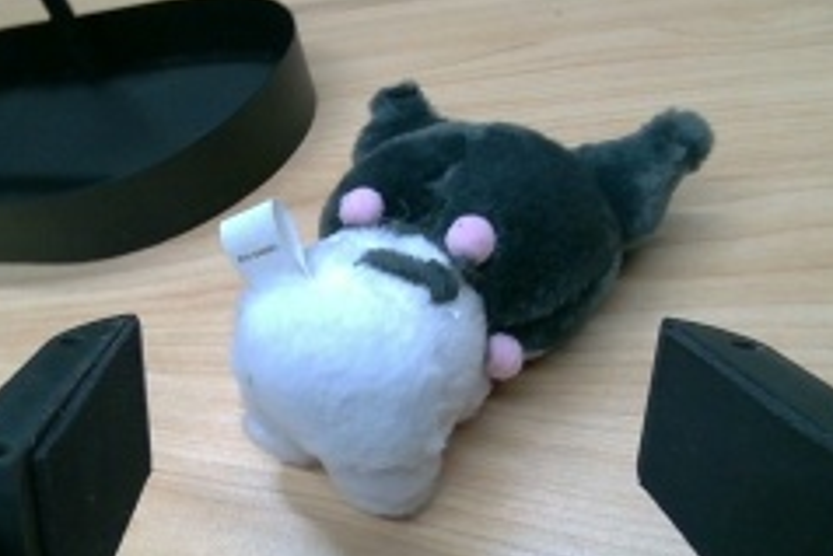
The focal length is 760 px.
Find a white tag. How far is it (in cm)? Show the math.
Position in the image: (257, 232)
Endpoints: (248, 212), (275, 274)
Size in pixels = sqrt((275 - 248)^2 + (274 - 212)^2) = 68 px
Actual size: about 1.3 cm
Depth = focal length * actual size / size in pixels = 760 * 1.3 / 68 = 14.5 cm
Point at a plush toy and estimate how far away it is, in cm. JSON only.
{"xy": [484, 222], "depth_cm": 15.6}
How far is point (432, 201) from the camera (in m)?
0.164
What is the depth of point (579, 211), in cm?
16.5
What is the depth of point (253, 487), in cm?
18.9
